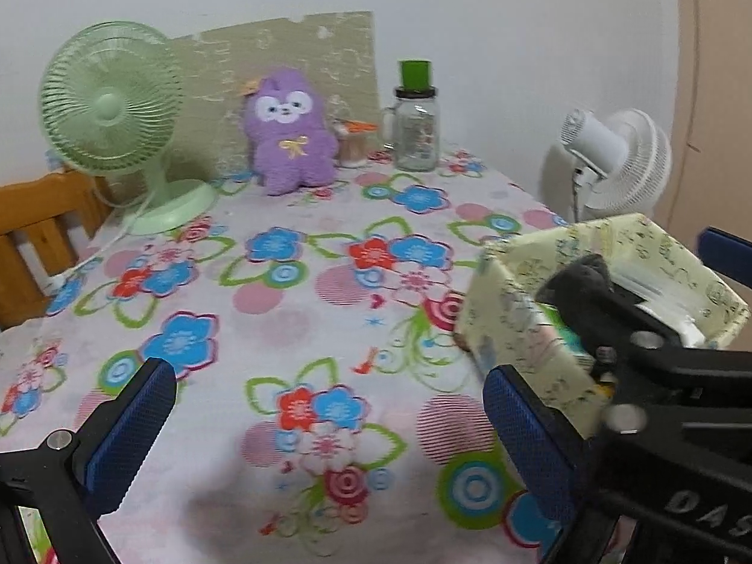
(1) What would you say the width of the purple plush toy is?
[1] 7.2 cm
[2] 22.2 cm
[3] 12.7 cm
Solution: [3]
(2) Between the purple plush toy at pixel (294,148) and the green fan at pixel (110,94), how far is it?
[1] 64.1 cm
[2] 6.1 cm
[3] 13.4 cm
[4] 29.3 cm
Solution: [4]
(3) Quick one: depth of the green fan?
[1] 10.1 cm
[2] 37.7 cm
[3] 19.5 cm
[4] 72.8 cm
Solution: [2]
